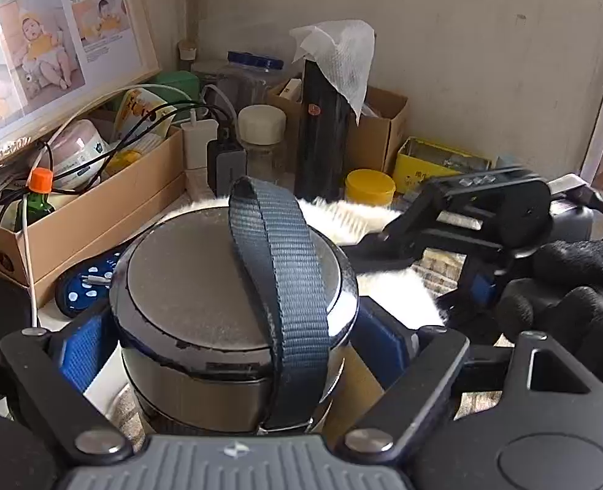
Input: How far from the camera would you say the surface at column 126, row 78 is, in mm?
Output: 582
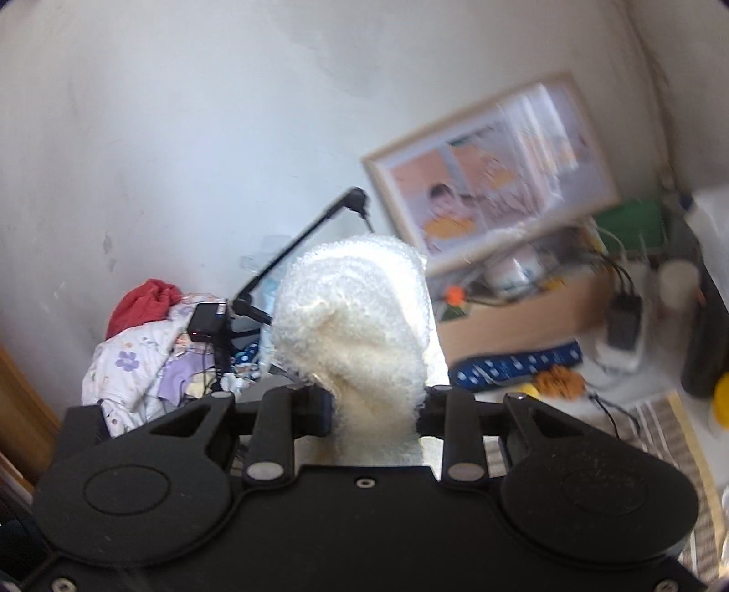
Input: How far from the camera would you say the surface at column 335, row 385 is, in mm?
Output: 105
